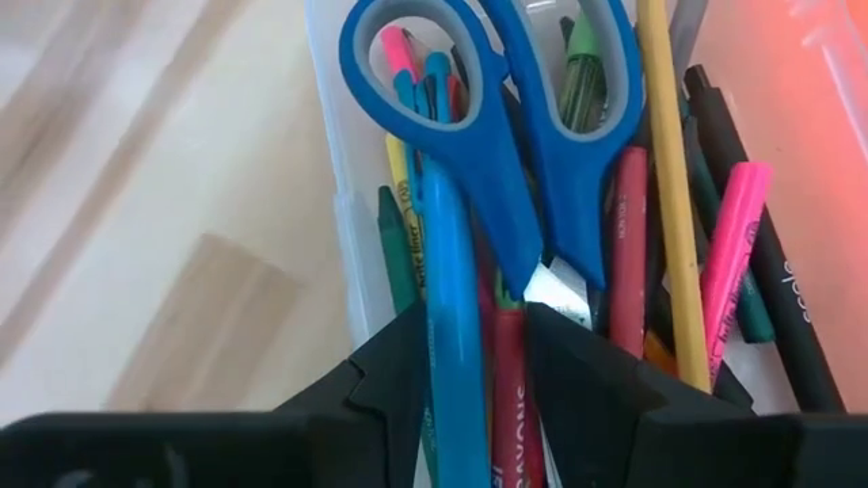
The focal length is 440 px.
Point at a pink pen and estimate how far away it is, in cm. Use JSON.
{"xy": [733, 231], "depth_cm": 11.7}
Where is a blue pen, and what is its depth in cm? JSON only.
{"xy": [455, 326], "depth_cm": 10.0}
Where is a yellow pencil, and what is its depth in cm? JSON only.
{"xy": [672, 178], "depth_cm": 11.3}
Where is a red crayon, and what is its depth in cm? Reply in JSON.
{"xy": [509, 395], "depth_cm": 10.3}
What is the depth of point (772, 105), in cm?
13.8
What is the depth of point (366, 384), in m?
0.066
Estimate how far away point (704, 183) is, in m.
0.127
